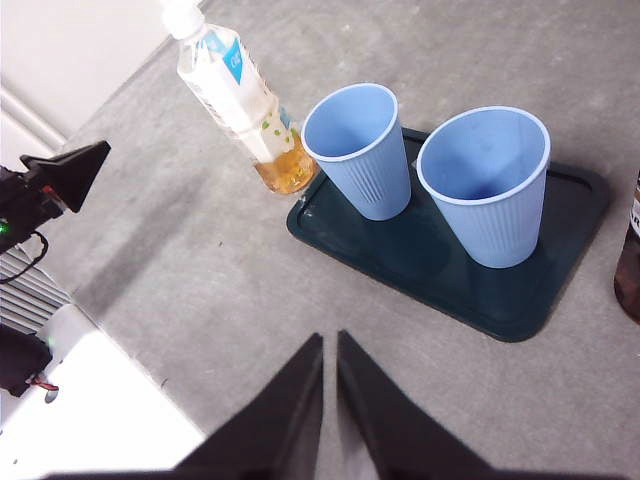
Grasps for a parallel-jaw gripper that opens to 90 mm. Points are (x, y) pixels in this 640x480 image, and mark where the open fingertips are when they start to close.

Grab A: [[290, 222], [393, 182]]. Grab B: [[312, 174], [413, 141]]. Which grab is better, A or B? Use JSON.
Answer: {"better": "B", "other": "misses"}

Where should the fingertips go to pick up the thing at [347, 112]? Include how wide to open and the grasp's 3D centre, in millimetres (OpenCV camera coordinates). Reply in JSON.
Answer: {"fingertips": [[313, 173], [413, 134]], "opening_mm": 90, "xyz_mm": [29, -71, 379]}

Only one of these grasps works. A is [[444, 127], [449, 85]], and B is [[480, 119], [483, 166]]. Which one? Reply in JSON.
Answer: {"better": "B", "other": "misses"}

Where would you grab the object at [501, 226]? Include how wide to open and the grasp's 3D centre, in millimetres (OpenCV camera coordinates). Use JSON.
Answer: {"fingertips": [[420, 193], [553, 160]], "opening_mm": 90, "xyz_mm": [110, -43, 320]}

